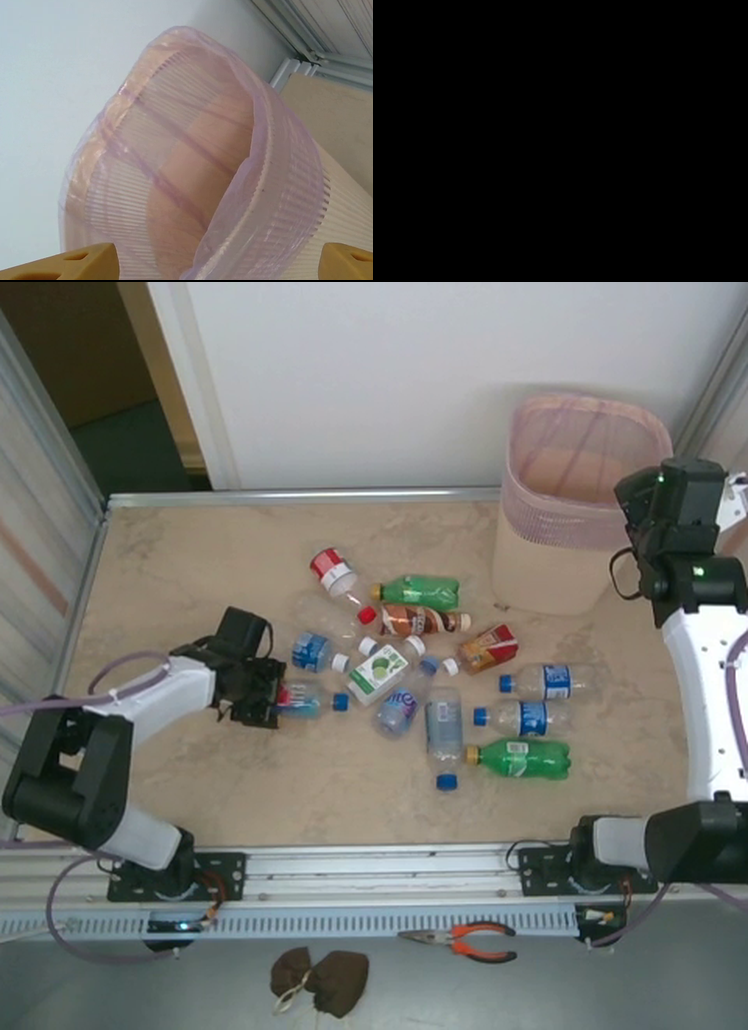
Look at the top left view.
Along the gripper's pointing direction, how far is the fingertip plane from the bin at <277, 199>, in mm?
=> Roughly 56 mm ahead of the tips.
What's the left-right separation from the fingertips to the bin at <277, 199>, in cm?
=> That's 3.0 cm to the right.
